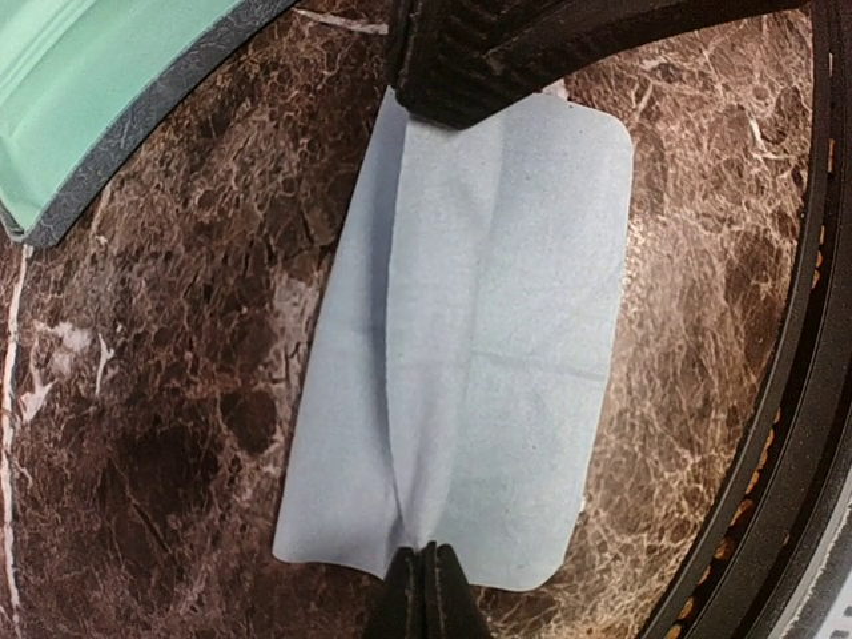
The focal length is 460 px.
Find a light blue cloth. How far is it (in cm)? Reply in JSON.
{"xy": [459, 365], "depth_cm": 10.5}
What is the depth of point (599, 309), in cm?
11.1
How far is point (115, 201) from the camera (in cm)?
11.7
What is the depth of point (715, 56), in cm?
11.7
